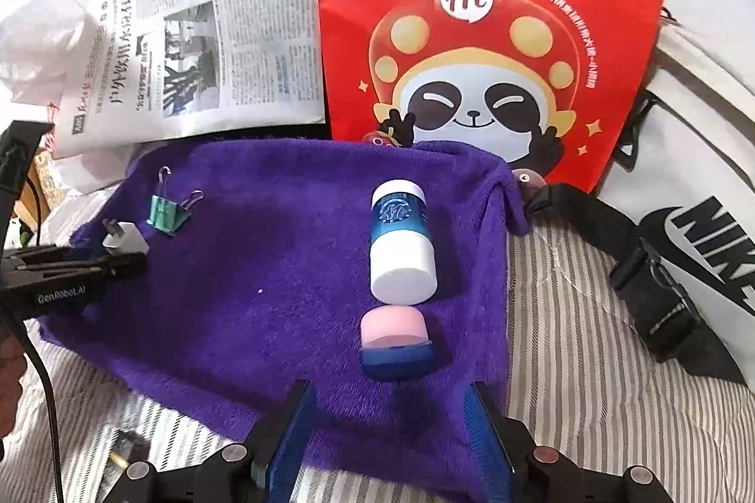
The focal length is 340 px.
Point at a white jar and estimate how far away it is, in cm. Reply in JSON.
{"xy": [403, 254], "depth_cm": 17.3}
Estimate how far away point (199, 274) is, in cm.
21.1
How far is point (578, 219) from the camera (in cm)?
22.8
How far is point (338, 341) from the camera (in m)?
0.185
